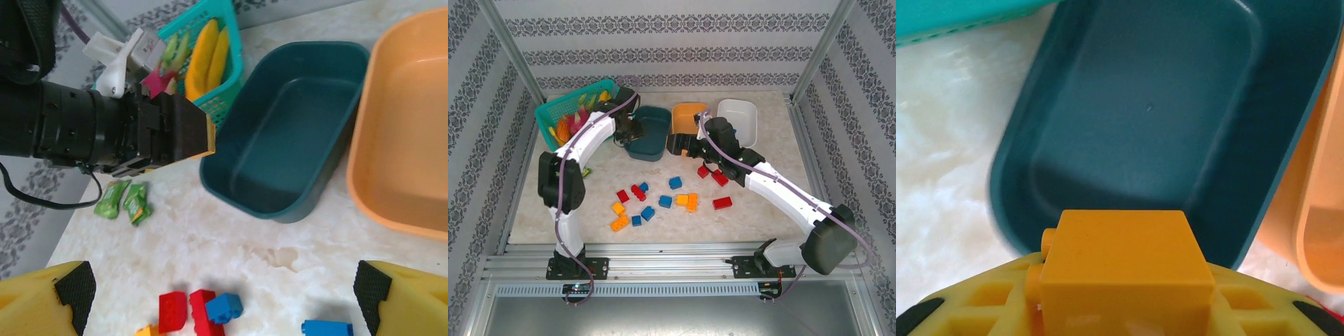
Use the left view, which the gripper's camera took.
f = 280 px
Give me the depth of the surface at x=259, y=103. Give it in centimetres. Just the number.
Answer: 42.5
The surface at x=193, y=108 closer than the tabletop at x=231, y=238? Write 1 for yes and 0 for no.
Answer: 1
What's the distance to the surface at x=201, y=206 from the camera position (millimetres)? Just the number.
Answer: 436
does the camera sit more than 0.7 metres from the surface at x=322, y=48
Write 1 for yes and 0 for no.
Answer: 0
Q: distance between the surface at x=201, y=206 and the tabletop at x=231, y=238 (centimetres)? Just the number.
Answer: 8.0
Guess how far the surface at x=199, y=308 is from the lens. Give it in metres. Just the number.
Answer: 0.327
